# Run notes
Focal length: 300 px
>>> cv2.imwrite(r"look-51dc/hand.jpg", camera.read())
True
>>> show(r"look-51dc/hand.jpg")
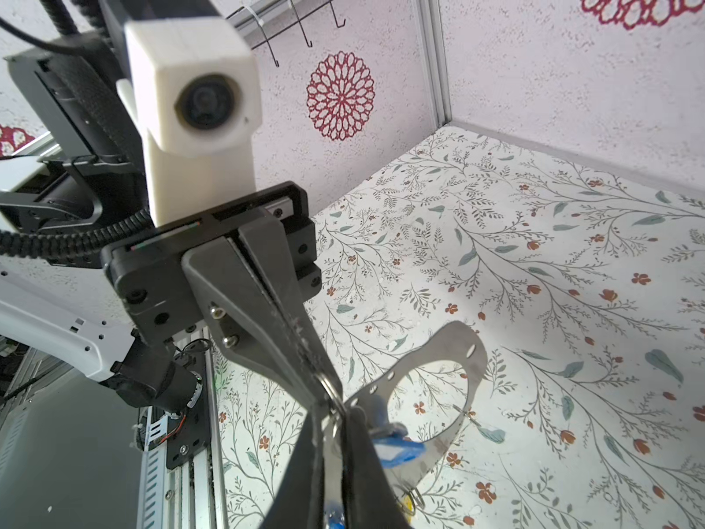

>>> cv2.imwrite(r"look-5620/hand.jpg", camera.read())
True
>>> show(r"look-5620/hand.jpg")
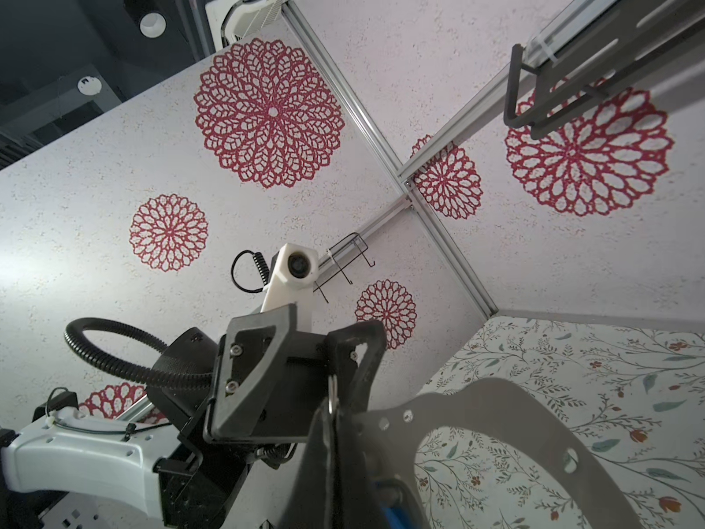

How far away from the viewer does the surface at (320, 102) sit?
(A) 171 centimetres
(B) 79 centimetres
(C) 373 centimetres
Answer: (B) 79 centimetres
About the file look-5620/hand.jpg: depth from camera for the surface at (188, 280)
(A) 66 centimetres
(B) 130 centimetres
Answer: (A) 66 centimetres
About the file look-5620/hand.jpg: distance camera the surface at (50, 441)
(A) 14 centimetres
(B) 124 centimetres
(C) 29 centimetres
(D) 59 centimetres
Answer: (C) 29 centimetres
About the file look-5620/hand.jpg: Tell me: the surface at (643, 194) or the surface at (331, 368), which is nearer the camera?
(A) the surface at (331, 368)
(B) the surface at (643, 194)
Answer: (A) the surface at (331, 368)
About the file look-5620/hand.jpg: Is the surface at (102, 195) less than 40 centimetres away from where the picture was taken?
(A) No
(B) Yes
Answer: (A) No
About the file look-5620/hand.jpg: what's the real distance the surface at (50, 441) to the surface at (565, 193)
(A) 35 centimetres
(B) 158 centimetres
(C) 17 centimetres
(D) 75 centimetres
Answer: (D) 75 centimetres
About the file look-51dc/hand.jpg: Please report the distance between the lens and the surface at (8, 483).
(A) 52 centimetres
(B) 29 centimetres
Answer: (A) 52 centimetres
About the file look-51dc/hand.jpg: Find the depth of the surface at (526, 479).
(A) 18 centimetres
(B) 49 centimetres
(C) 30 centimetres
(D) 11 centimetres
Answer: (C) 30 centimetres
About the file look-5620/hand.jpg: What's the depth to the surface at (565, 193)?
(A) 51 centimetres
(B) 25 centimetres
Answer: (A) 51 centimetres
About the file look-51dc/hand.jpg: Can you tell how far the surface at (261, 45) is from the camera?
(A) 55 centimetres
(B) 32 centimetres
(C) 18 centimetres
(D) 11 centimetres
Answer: (A) 55 centimetres
